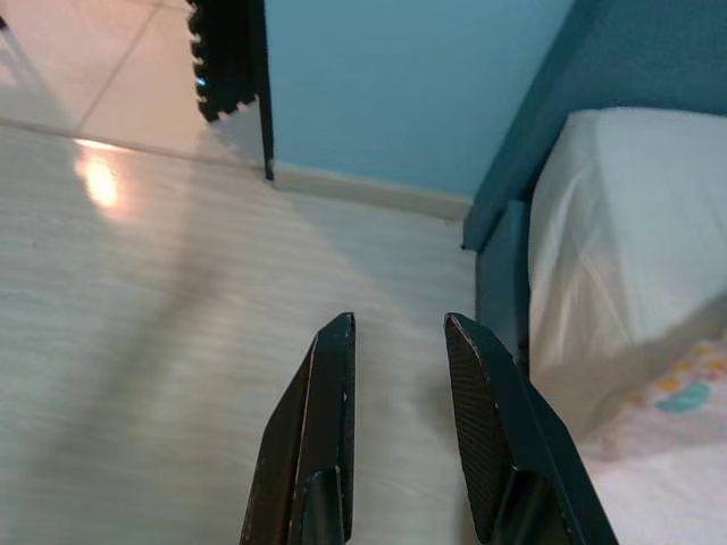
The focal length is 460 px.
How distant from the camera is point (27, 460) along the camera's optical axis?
777mm

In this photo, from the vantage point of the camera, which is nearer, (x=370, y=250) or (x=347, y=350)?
(x=347, y=350)

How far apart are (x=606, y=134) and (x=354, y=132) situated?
430 mm

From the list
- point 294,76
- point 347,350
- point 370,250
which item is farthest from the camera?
point 370,250

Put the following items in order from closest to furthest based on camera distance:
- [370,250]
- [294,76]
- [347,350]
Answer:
[347,350] < [294,76] < [370,250]

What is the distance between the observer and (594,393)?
43.2 centimetres

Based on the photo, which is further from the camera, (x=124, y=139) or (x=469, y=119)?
(x=124, y=139)

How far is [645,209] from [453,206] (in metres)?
0.492

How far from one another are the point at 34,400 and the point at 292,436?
3.085 ft

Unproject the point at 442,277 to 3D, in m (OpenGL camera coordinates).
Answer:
(0.159, -0.024, -0.943)

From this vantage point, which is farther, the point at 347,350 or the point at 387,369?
the point at 387,369

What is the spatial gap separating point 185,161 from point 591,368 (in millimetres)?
899

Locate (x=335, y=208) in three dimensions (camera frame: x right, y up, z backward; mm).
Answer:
(-60, 123, -1002)

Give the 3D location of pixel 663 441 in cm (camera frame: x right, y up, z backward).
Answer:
(20.9, -12.2, -32.2)

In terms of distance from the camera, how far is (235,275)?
0.898 m

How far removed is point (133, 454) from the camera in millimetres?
783

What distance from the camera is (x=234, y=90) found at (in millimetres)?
1048

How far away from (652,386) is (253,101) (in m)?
1.048

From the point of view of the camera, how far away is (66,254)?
887 millimetres

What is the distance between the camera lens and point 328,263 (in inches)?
36.67

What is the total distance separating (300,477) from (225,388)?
0.802 meters

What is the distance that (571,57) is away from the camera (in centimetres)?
58.0

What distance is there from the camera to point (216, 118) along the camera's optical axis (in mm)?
1098
